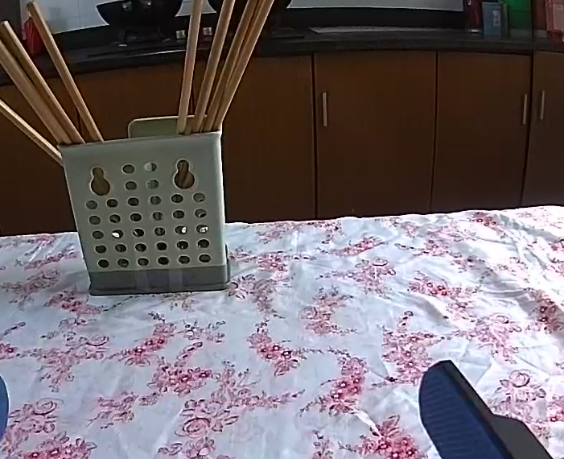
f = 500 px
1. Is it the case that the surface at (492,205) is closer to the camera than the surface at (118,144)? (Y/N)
N
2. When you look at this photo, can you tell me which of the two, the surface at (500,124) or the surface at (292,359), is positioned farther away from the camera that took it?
The surface at (500,124)
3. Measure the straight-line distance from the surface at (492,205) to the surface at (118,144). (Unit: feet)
5.3 feet
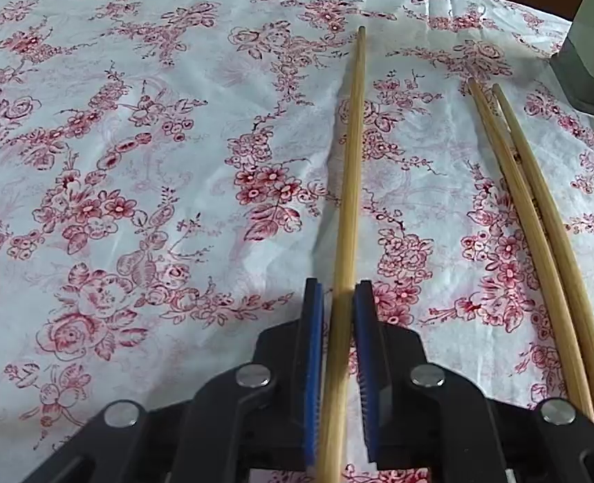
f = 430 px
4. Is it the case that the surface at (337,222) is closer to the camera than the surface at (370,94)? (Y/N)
Y
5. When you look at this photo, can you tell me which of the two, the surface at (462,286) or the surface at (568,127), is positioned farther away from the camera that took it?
The surface at (568,127)
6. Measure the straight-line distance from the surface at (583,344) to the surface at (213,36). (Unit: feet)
0.7 feet
